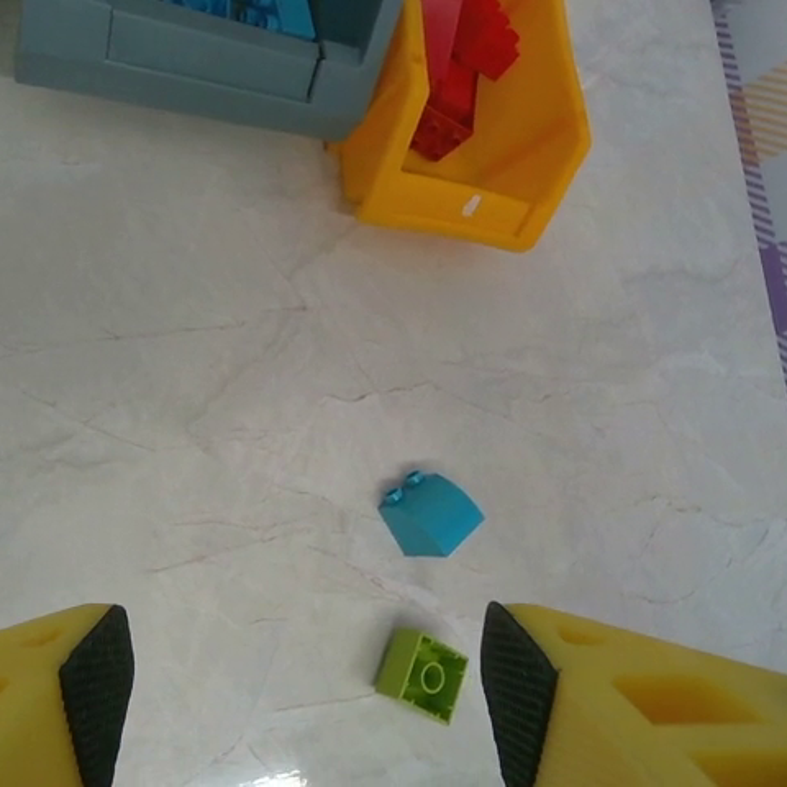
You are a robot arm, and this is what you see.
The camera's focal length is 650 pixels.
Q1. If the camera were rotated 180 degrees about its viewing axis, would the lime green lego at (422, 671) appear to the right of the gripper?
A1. No.

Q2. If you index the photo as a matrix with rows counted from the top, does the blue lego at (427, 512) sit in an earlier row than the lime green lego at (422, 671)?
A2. Yes.

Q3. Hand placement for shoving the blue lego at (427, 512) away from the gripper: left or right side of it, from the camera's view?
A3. Left.

